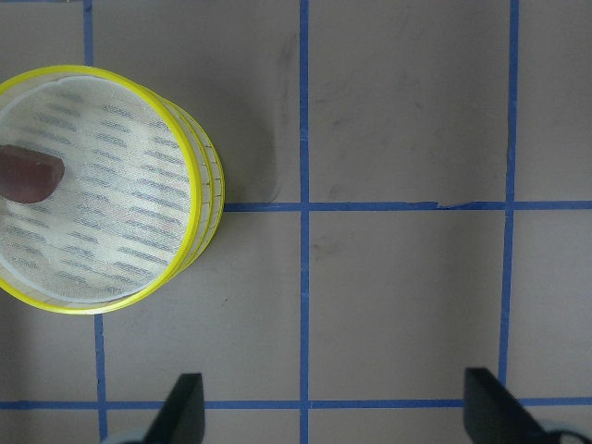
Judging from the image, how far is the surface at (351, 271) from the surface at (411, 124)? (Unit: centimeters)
Taking depth into account, the surface at (351, 271) and the surface at (411, 124) are 18.1 centimeters apart.
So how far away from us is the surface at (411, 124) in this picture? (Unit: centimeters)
In camera coordinates, the surface at (411, 124) has a depth of 48.3 centimeters.
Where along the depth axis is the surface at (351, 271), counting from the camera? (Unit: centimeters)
The surface at (351, 271) is at a depth of 49.9 centimeters.
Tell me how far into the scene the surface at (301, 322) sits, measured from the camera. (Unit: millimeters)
The surface at (301, 322) has a depth from the camera of 505 millimeters.
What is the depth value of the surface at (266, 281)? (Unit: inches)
The surface at (266, 281) is at a depth of 19.7 inches.
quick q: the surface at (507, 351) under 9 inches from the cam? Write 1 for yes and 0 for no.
0
